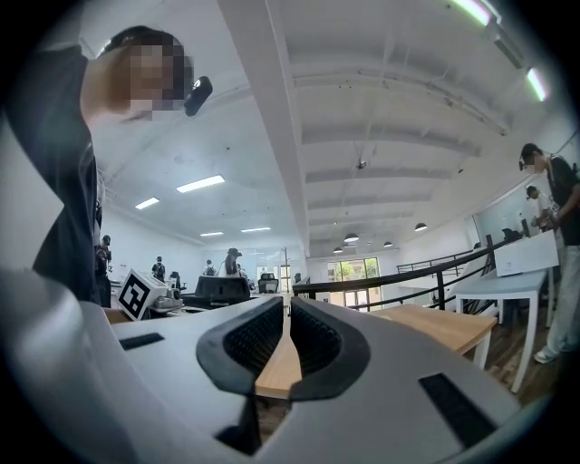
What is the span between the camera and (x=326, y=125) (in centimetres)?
226.4

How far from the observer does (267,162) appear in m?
3.210

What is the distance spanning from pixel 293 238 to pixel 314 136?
4.560m

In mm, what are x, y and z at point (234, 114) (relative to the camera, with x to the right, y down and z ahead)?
(-970, -2067, 1922)

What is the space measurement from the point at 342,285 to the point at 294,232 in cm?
527.1

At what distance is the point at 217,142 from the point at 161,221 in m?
4.781

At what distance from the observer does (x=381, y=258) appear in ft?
21.721

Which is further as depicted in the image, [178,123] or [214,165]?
[214,165]

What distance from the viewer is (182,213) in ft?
16.459

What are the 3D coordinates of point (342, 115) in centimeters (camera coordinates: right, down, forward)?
(99.9, -215.1, 202.7)

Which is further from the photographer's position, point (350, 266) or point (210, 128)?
point (350, 266)

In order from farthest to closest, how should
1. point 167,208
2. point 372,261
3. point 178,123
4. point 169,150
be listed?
point 372,261, point 167,208, point 169,150, point 178,123

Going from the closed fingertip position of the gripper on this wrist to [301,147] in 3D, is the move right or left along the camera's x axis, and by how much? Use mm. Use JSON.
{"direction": "right", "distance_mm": 280}

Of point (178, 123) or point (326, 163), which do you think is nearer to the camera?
point (178, 123)

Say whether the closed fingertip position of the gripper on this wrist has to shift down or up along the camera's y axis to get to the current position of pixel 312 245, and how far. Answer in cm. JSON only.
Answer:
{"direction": "down", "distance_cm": 71.9}

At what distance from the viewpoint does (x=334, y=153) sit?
3.060 meters

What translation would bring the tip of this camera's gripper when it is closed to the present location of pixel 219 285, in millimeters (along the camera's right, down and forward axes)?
(-416, 282, 652)

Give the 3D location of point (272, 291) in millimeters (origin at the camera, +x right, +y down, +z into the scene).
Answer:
(-422, 1575, 3357)

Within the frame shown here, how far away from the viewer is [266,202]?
16.667 feet

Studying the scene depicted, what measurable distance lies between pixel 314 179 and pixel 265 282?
3.167m

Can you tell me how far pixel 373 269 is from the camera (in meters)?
6.574

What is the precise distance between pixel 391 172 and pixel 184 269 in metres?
9.076

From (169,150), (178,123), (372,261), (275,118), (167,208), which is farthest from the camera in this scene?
(372,261)

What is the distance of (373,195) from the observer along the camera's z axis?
4.797 metres

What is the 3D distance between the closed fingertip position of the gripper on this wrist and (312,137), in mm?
3070

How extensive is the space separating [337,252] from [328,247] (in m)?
0.524

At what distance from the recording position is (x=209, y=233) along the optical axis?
5.756 meters
